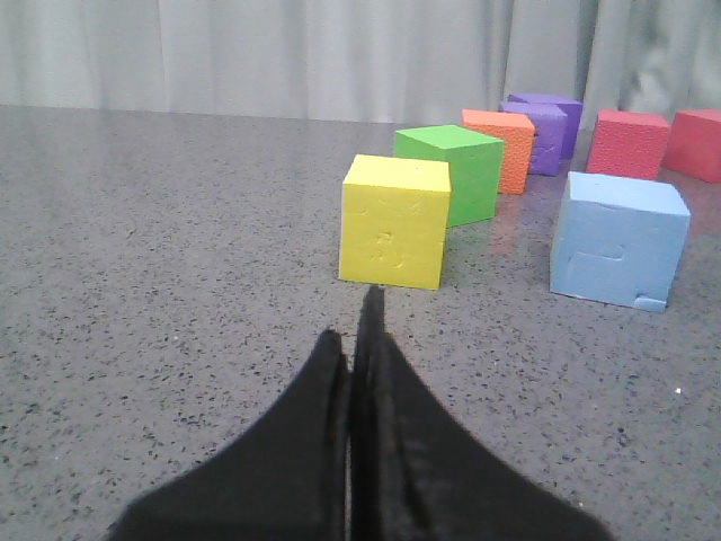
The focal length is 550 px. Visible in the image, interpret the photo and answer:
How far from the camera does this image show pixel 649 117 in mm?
538

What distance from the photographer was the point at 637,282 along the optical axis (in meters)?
0.31

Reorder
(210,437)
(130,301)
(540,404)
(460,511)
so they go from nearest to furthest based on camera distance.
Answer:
(460,511), (210,437), (540,404), (130,301)

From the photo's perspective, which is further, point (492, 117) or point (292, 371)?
point (492, 117)

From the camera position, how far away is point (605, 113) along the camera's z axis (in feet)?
1.79

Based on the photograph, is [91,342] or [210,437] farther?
[91,342]

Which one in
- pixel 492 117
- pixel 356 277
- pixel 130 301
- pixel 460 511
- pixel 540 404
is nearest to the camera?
pixel 460 511

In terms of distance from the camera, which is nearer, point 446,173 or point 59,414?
point 59,414

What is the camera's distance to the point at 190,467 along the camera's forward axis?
0.647ft

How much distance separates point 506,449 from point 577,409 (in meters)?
0.04

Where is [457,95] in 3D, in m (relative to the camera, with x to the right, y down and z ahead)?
(0.129, -0.201, 0.741)

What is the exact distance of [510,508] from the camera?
0.200 feet

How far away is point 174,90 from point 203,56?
59mm

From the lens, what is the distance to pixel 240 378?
0.24 m

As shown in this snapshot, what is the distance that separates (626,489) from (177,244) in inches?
11.36

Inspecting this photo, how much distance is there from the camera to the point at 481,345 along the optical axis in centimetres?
27.6

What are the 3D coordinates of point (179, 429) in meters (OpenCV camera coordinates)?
(-0.070, 0.071, 0.214)

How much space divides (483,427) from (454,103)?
0.59m

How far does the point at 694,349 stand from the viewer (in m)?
0.28

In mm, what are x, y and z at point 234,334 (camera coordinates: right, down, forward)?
(-63, 44, 275)

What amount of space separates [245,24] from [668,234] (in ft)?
1.89

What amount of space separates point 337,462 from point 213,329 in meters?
0.21

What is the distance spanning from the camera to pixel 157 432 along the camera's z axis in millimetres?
213
